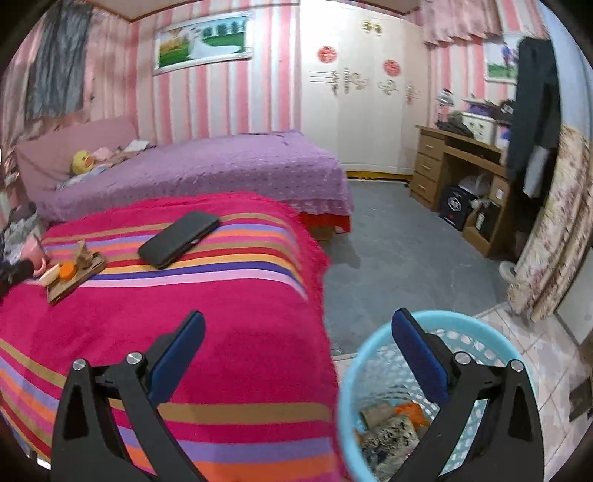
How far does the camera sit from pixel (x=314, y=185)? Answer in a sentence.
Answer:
From the lens, pixel (x=314, y=185) is about 104.1 centimeters away.
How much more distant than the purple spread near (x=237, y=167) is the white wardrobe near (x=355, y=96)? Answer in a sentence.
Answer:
The range offset of the white wardrobe near (x=355, y=96) beyond the purple spread near (x=237, y=167) is 103.2 centimeters.
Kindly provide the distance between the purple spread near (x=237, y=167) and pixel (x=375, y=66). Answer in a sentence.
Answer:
The 3D distance between the purple spread near (x=237, y=167) and pixel (x=375, y=66) comes to 212.0 centimeters.
